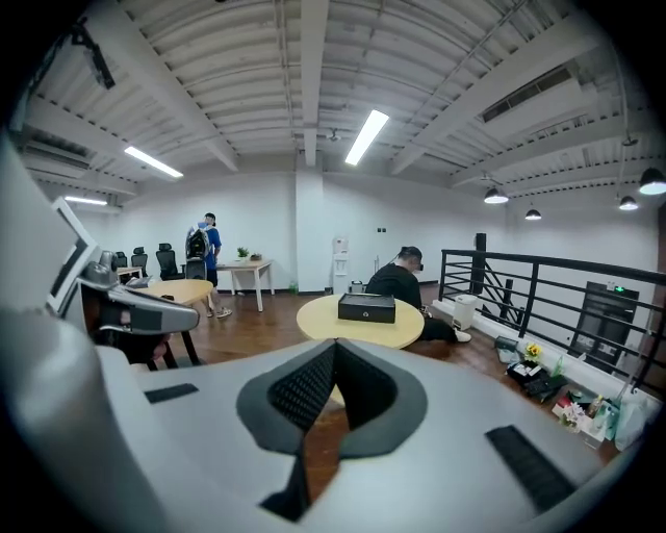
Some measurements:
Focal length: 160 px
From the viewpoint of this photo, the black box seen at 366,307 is 0.62 m away.
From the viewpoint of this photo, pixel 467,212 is 3.50 m away.
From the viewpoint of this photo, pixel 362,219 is 3.30 m away.
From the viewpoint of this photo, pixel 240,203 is 2.93 m away.
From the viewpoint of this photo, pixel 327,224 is 3.22 m away.
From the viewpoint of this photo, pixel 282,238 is 3.16 m away.
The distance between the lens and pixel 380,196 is 3.29 m.
